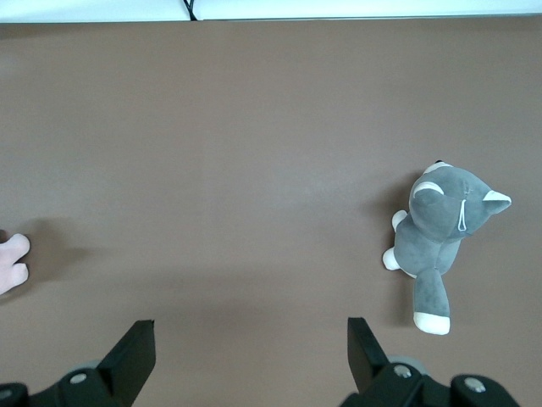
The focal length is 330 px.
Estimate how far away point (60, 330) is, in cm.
61.2
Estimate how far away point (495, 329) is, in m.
0.605
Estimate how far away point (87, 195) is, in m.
0.623
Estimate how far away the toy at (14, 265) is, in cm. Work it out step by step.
True size ≈ 9.2 cm
Endpoints: (14, 235), (14, 286)
Size in pixels = 286 - 235 = 51 px
Depth = focal length * true size / size in pixels = 330 * 9.2 / 51 = 59.5 cm
